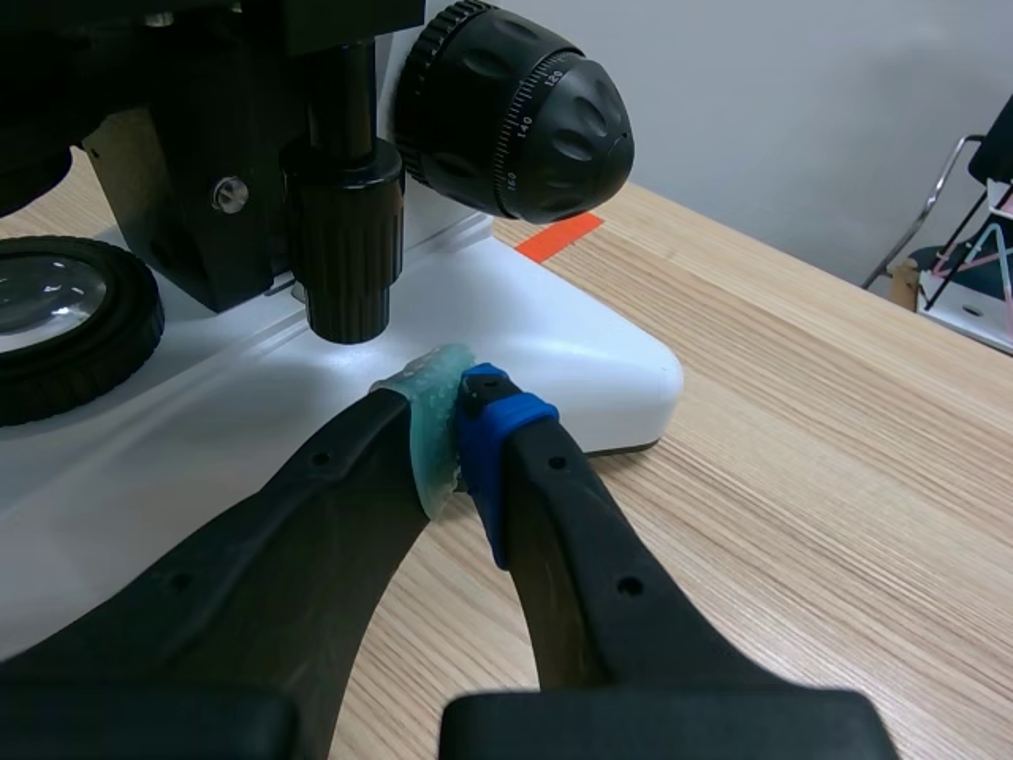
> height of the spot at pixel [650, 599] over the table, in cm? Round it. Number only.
14
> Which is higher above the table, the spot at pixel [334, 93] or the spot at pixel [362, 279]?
spot at pixel [334, 93]
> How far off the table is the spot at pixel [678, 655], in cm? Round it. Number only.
14
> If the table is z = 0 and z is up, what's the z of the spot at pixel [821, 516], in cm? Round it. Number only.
0
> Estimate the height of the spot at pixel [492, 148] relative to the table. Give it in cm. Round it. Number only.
13
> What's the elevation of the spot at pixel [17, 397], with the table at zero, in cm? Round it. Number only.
8
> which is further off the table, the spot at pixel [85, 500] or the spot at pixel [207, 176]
spot at pixel [207, 176]
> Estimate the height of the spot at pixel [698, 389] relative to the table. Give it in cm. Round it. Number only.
0
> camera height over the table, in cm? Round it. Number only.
20
